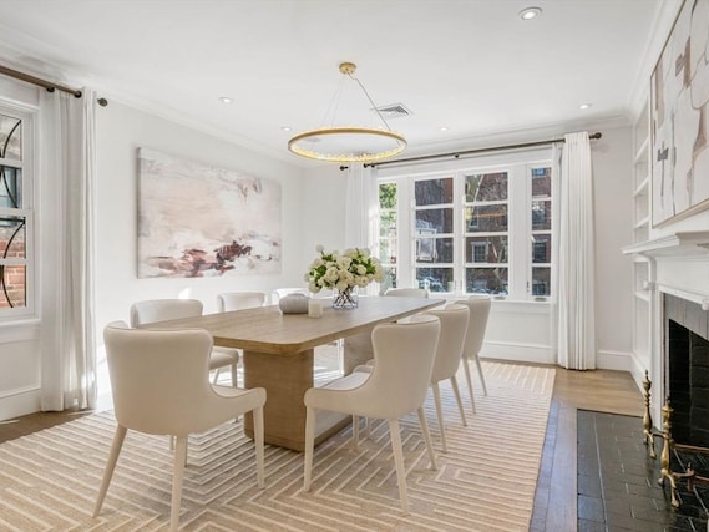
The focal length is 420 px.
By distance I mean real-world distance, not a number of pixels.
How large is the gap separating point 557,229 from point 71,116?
487 cm

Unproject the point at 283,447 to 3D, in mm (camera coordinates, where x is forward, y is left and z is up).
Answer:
(2613, 439, -1126)

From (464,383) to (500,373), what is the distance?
60 centimetres

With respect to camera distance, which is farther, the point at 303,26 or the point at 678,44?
the point at 303,26

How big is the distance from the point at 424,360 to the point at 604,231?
3615 millimetres

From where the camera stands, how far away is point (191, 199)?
4.52 meters

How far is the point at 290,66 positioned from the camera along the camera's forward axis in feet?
11.0

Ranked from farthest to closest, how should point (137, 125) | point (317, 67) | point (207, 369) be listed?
point (137, 125) → point (317, 67) → point (207, 369)

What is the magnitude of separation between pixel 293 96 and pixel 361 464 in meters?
3.19

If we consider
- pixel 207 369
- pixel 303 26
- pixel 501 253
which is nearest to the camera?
pixel 207 369

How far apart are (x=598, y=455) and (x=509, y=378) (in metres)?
1.70

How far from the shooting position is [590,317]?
14.9 ft

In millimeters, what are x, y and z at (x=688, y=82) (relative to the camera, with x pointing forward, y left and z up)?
(2122, -1691, 928)

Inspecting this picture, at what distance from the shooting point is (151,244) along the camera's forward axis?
4113mm

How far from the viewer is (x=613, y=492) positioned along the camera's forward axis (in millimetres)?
2150

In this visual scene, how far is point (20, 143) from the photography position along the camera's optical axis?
3.29m

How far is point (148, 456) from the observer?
2.51m

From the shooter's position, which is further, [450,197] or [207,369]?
[450,197]

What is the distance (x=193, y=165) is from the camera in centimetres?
456

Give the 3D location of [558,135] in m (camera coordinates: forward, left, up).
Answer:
(4.82, -2.34, 1.50)

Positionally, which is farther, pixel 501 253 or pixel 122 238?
pixel 501 253

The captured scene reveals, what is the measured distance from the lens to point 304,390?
101 inches

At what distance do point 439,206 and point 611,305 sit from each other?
7.62ft
